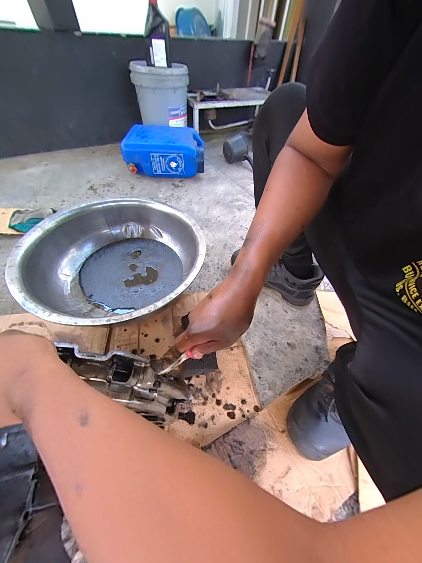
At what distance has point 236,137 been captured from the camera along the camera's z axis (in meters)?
1.188

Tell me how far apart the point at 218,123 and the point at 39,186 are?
122.6 cm

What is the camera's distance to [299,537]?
0.101m

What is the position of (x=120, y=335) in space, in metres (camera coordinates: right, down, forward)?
(-0.256, 0.151, 0.553)

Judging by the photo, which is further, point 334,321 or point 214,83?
point 214,83

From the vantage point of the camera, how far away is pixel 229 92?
4.468 ft

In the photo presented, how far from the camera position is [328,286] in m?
0.695

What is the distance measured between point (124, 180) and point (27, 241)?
2.338 feet

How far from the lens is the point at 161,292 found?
2.104 ft

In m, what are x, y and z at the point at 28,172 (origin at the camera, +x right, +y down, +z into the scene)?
(-0.995, -0.596, 1.068)

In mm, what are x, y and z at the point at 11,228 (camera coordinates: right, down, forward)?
(-792, -209, 775)

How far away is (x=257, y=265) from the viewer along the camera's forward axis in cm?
25.5

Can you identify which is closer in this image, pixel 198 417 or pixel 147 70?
pixel 198 417

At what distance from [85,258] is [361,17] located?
795 mm

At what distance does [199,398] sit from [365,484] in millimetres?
363

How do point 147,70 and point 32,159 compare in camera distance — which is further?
point 32,159

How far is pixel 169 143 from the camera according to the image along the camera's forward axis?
1.006 metres

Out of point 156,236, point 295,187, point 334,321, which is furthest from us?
point 156,236

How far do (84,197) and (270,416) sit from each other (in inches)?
46.91

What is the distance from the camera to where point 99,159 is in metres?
1.208

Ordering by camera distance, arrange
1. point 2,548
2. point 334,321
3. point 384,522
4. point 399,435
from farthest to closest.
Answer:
point 334,321 > point 2,548 > point 399,435 > point 384,522

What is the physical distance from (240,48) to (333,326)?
189.5 centimetres

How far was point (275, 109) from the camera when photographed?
15.01 inches
